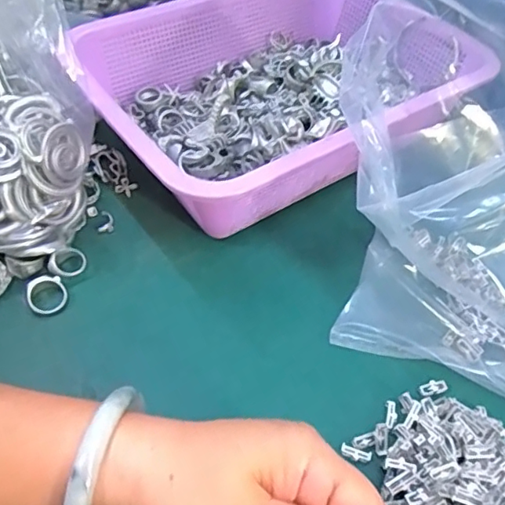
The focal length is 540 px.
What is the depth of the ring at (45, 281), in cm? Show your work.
Endpoints: (25, 295), (68, 295)
Actual size ≈ 2.7 cm
Size in pixels = 68 - 25 = 43 px
Distance = focal length · actual size / size in pixels = 540 · 2.7 / 43 = 33.9 cm
